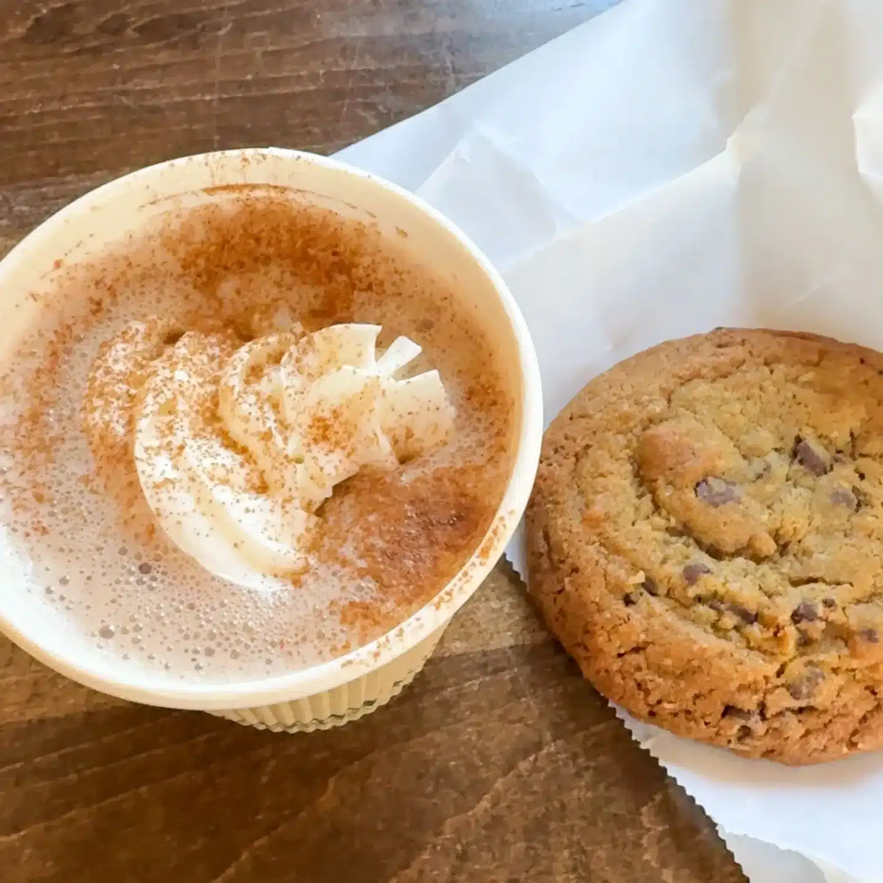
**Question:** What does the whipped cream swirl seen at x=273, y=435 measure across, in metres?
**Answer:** about 0.050 m

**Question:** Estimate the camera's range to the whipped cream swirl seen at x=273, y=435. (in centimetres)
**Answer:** about 24.3 cm

